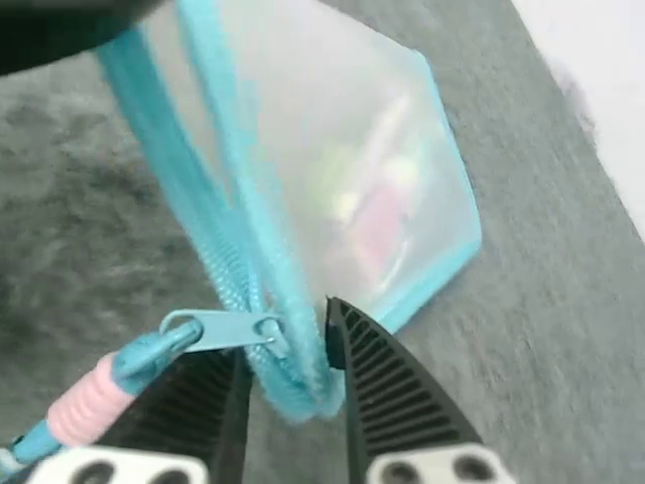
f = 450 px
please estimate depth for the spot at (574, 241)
Roughly 329 mm.
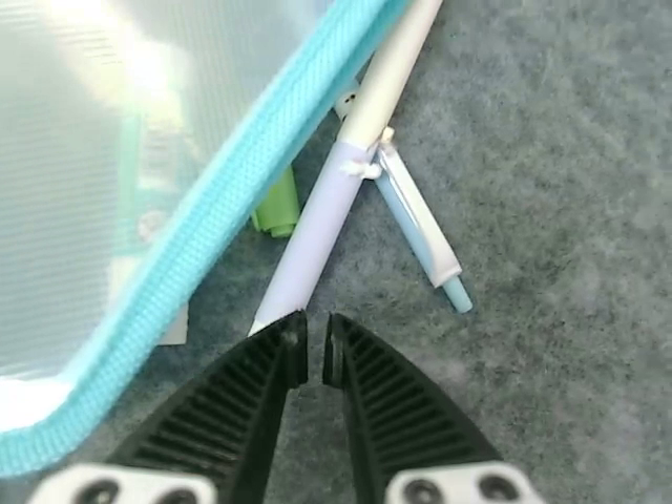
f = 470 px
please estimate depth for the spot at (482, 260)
Roughly 158 mm.
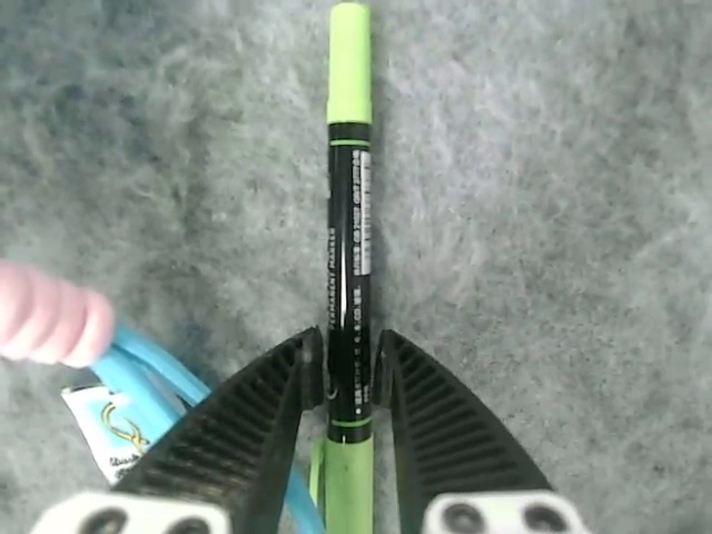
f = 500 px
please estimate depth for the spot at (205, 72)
Roughly 127 mm.
